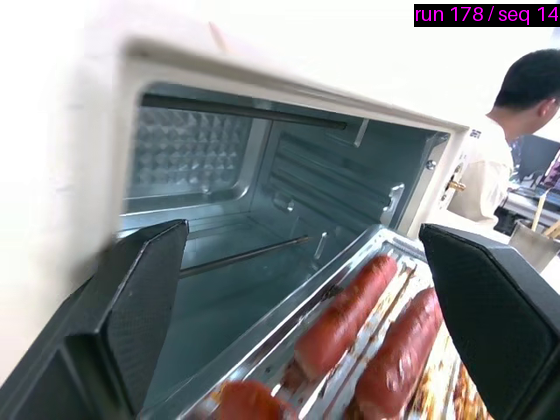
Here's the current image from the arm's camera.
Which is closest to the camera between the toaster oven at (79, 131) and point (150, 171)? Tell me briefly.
The toaster oven at (79, 131) is in front.
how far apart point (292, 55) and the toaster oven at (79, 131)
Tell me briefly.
It's about 6.1 centimeters.
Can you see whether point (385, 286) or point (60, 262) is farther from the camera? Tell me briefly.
point (385, 286)
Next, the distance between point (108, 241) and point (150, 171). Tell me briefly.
~27.0 centimeters
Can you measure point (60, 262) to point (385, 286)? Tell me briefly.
Close to 20.7 centimeters.
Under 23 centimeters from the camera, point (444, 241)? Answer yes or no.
Yes
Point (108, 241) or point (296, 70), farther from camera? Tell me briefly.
That would be point (296, 70).
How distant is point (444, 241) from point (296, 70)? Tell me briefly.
roughly 6.5 centimeters
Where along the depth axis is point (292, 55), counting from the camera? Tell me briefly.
10.1 centimeters or so.
